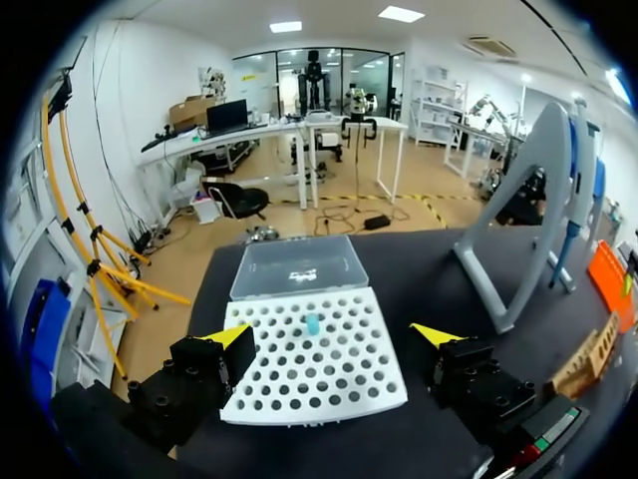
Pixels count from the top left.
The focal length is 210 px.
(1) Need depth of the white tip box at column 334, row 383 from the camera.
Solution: Around 12.3 centimetres.
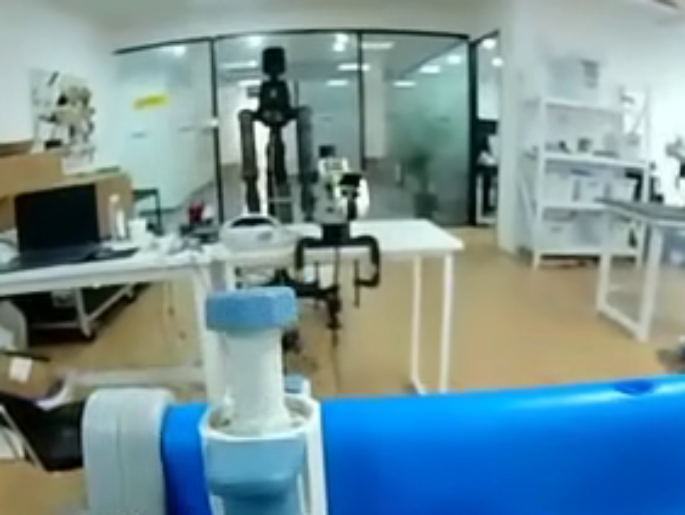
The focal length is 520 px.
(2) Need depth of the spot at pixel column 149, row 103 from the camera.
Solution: Around 531.4 centimetres.
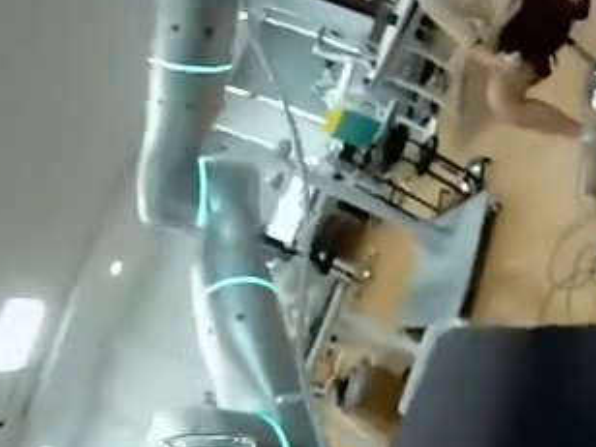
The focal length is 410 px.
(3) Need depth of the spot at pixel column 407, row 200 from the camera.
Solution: Around 382.9 centimetres.
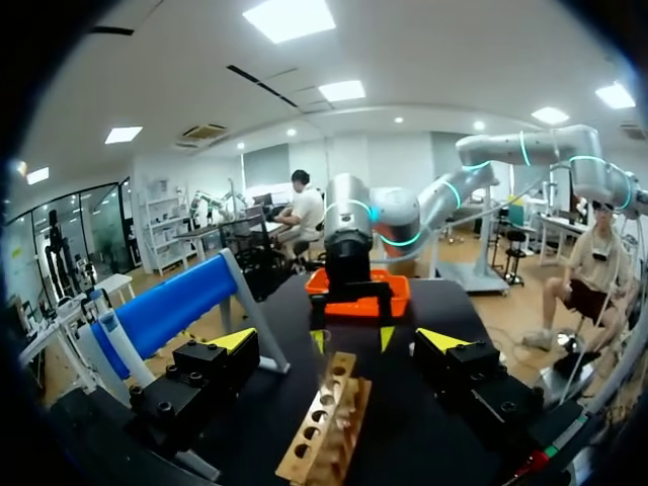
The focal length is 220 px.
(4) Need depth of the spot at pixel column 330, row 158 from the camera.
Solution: Around 509.9 centimetres.
